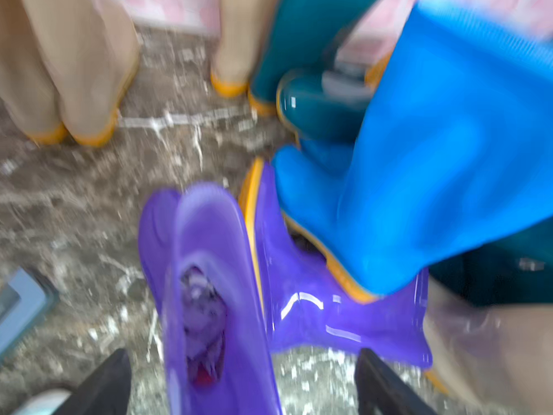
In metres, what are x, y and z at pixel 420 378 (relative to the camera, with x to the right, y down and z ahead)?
(0.215, 0.243, 0.459)

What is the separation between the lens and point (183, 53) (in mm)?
484

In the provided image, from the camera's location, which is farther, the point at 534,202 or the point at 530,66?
the point at 534,202

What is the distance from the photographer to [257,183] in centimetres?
36.2

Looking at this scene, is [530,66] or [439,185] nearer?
[530,66]

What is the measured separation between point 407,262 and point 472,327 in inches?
5.28

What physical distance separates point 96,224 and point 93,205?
26 mm

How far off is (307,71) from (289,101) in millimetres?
55

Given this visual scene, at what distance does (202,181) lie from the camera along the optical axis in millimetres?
428

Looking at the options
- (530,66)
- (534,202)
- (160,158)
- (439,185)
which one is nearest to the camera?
(530,66)

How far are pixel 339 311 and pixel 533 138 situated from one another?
0.249 m

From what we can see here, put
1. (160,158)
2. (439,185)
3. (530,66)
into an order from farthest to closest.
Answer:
(160,158), (439,185), (530,66)

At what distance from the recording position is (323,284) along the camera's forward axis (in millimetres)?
363

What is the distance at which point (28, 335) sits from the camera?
299 millimetres

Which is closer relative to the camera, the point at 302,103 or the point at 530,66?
the point at 530,66

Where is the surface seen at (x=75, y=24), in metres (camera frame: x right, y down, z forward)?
(-0.191, -0.163, 0.240)

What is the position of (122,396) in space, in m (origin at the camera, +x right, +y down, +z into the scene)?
(-0.049, 0.056, 0.083)

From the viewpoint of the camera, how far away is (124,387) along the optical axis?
0.084m

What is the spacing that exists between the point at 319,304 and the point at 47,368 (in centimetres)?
33.1

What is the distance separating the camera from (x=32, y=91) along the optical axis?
0.917 feet

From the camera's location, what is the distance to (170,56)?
47.4 centimetres

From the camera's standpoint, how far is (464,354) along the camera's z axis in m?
0.380

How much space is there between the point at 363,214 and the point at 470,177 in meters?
0.094
